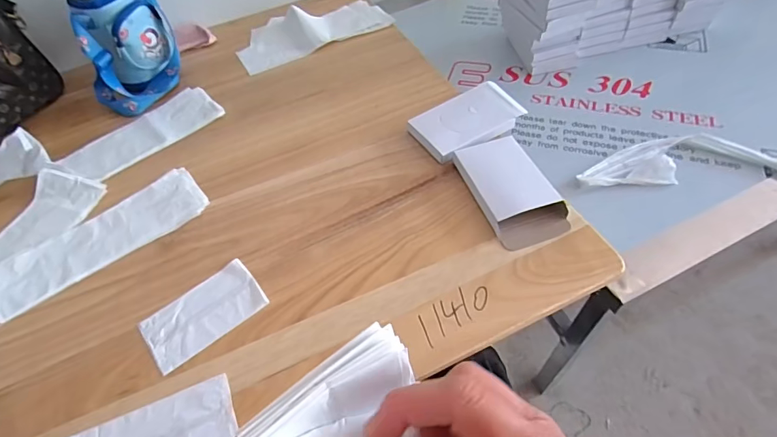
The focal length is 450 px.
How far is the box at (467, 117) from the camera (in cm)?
63.1
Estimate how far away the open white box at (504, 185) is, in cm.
54.9
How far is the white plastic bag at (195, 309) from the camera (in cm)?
48.9
